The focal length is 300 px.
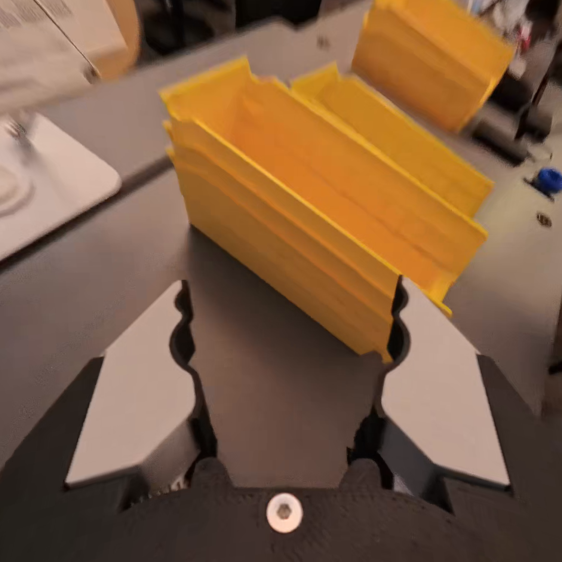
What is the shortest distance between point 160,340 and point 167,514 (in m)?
0.054

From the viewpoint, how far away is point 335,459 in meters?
0.284

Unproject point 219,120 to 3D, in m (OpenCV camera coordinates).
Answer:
(-0.060, -0.159, 0.317)

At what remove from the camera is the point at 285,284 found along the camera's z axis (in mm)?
333

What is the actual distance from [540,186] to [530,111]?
0.272 metres

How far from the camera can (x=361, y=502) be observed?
0.048 m

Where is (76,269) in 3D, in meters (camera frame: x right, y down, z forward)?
(-0.212, -0.011, 0.325)

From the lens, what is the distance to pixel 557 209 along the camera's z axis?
594 millimetres

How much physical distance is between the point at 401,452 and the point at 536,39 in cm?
164.7

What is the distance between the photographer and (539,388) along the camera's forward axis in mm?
376

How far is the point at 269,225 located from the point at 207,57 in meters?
0.468

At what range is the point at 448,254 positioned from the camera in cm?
28.9

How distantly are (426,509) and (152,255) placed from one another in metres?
0.355

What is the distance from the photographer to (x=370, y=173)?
0.961ft

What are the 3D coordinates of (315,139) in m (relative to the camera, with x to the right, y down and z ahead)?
(0.035, -0.138, 0.307)

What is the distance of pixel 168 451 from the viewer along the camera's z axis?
0.211 feet

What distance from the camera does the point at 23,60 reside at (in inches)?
9.56
